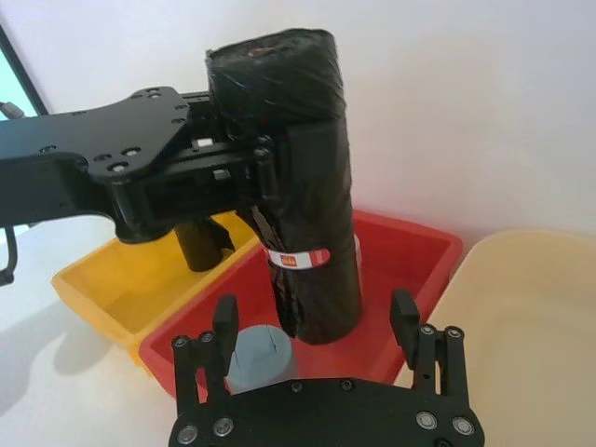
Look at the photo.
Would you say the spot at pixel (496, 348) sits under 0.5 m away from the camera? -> Yes.
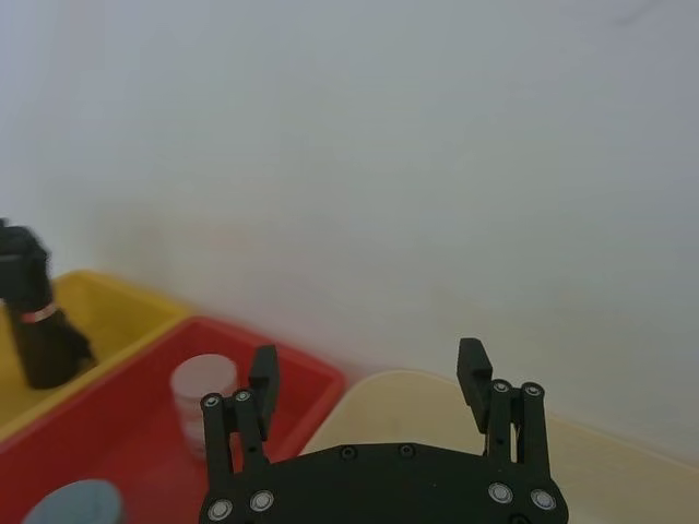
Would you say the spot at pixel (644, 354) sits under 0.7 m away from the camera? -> Yes.
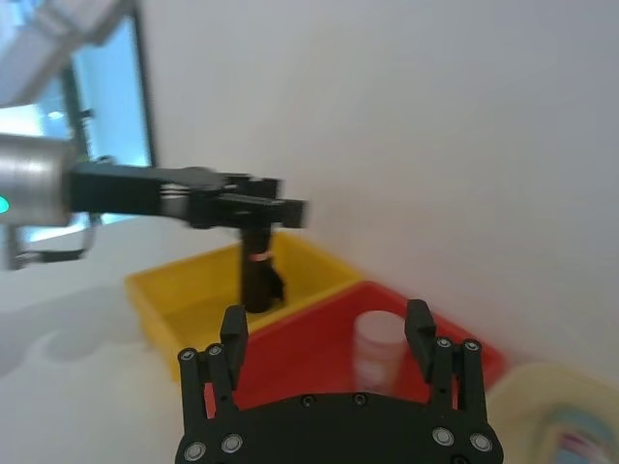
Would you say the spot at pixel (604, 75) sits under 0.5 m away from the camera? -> Yes.
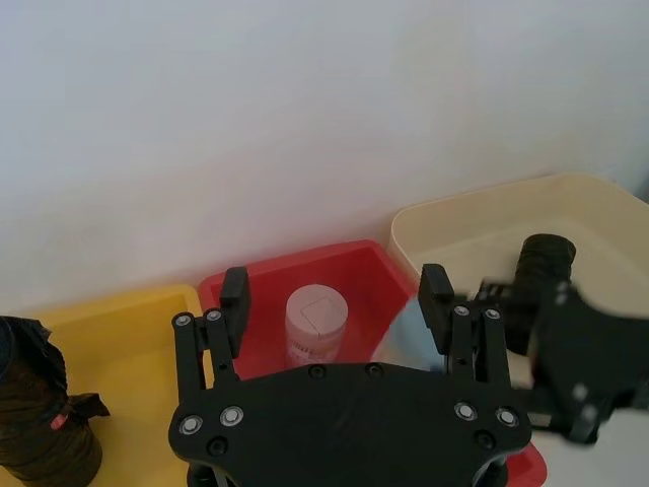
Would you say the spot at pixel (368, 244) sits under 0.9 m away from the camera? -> Yes.
